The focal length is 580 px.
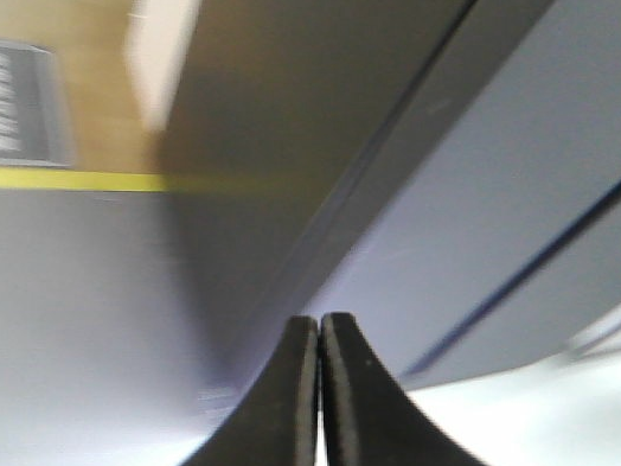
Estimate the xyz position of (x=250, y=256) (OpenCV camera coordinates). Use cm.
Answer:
(-10.0, 4.0, 98.8)

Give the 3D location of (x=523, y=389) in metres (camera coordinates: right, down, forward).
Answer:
(0.534, 0.393, 1.500)

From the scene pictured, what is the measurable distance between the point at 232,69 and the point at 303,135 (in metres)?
0.27

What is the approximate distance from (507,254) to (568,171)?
7.45 inches

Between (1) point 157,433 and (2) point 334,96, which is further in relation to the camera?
(1) point 157,433

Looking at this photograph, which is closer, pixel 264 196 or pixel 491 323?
pixel 264 196

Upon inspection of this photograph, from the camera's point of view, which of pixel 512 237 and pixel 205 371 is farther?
pixel 205 371

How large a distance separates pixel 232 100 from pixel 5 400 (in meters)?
0.64

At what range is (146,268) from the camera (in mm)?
1269

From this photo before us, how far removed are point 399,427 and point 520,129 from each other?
2.006 ft

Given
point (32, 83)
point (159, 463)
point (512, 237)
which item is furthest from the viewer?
point (32, 83)

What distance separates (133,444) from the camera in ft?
3.45

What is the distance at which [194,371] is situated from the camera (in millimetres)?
1173

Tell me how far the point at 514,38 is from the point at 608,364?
1.42m

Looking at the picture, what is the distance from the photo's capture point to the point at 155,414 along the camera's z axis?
109.6 cm

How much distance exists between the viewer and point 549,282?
1.08 m

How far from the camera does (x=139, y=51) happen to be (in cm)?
163.8

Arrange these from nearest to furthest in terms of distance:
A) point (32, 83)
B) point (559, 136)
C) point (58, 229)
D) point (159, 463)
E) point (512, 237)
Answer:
point (559, 136) → point (512, 237) → point (159, 463) → point (58, 229) → point (32, 83)

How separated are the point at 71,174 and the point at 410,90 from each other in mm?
961

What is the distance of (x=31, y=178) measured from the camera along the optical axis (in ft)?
4.26

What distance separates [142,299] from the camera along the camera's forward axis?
1.22 m

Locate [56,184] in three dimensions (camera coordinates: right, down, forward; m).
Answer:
(-0.561, -0.108, 1.312)

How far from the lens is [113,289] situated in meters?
1.21
